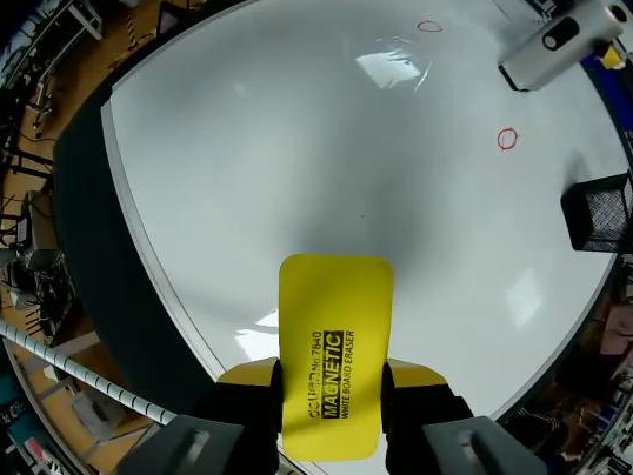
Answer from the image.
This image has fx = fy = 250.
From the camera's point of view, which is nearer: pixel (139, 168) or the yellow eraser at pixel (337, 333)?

The yellow eraser at pixel (337, 333) is closer.

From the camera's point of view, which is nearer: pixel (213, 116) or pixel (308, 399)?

Pixel (308, 399) is closer.

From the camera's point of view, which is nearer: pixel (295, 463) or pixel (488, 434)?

Pixel (488, 434) is closer.

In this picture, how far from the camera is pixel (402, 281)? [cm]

Its depth is about 17.9 cm.

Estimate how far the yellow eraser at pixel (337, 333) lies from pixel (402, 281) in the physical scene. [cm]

About 10.6 cm.

